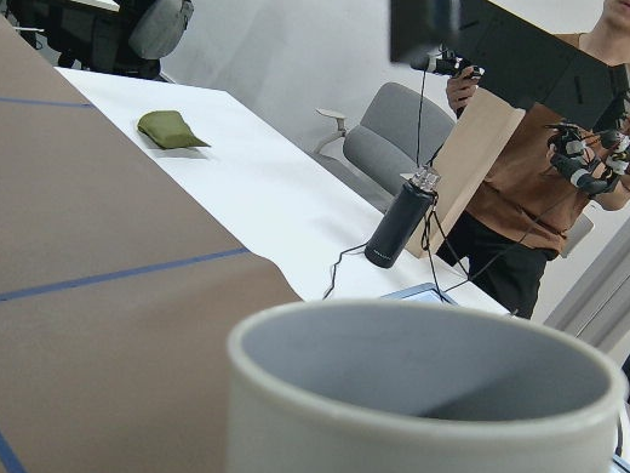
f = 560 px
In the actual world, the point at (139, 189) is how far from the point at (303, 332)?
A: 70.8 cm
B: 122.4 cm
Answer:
A
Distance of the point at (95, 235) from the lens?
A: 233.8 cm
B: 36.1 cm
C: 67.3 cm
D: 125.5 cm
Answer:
C
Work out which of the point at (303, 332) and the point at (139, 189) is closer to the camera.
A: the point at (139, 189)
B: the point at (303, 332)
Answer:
B
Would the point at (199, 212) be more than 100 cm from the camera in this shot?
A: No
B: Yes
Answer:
A
